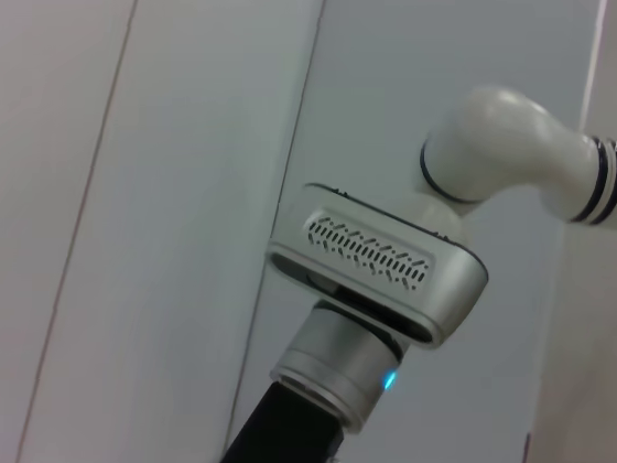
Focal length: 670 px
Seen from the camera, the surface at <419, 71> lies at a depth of 0.90m.
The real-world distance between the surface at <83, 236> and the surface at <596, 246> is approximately 1.42m.
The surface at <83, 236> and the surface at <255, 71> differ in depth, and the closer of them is the surface at <83, 236>.
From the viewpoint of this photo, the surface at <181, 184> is 0.73m away.
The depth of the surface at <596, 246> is 1.69m.
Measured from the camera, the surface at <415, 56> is 0.91m away.
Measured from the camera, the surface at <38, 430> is 0.59m away.
